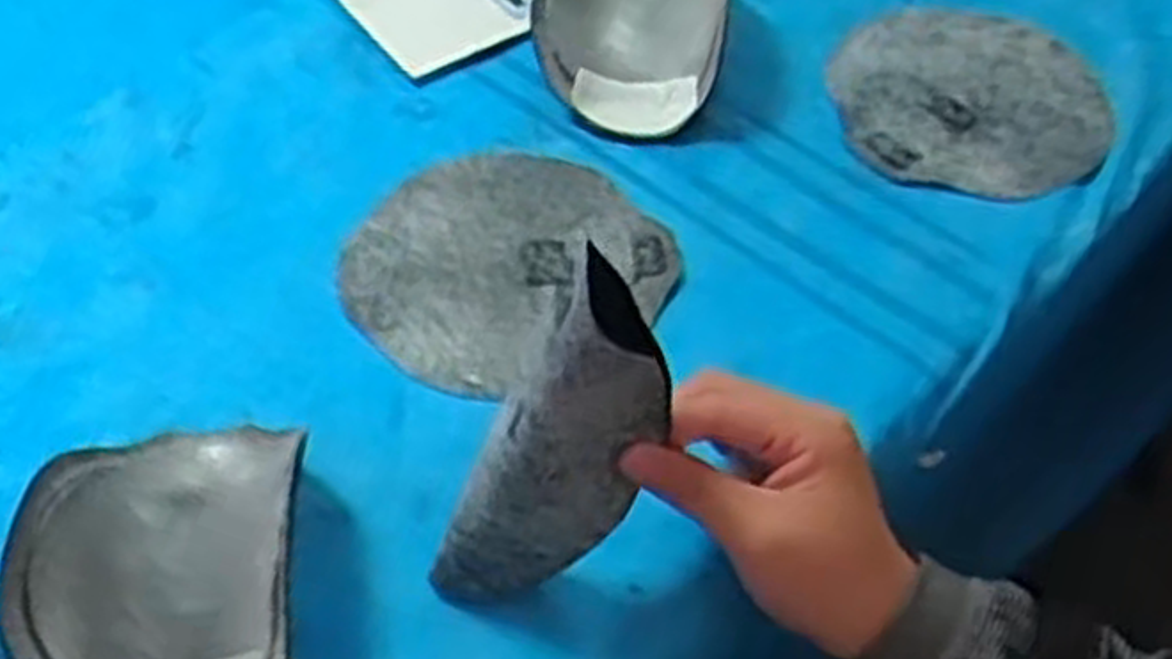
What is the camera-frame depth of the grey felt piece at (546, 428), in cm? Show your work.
Edges: (617, 270), (452, 604)
Actual size parallel to the image plane ≈ 13.3 cm
Size in the image = √((617 − 452)² + (604 − 270)²) = 373 px
Focal length ≈ 1350 px
Distance = focal length × actual size / size in the image = 1350 × 13.3 / 373 = 48.1 cm
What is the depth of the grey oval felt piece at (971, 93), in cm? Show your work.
Edges: (826, 79), (1115, 130)
Actual size parallel to the image plane ≈ 15.8 cm
Size in the image = √((1115 − 826)² + (130 − 79)²) = 293 px
Distance = focal length × actual size / size in the image = 1350 × 15.8 / 293 = 72.8 cm
